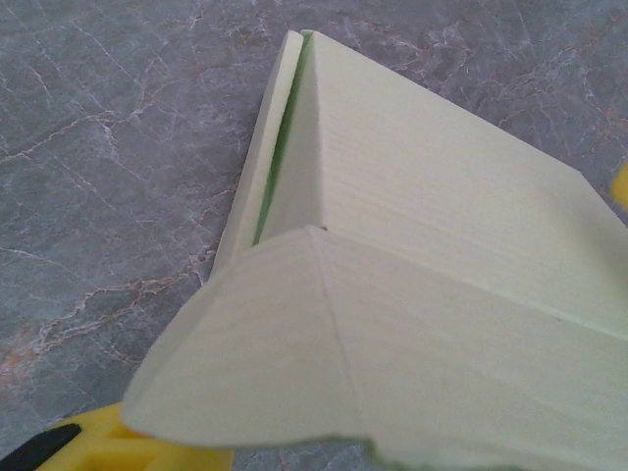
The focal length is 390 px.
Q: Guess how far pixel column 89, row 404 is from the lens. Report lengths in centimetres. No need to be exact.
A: Roughly 12 cm
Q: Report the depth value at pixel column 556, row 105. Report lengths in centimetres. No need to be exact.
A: Roughly 25 cm
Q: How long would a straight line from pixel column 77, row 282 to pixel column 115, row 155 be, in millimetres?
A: Roughly 47 mm
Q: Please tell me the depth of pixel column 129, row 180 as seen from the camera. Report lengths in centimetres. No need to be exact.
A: Roughly 14 cm
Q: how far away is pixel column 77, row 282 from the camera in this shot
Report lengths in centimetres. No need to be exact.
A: Roughly 13 cm
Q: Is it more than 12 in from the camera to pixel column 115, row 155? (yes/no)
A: No
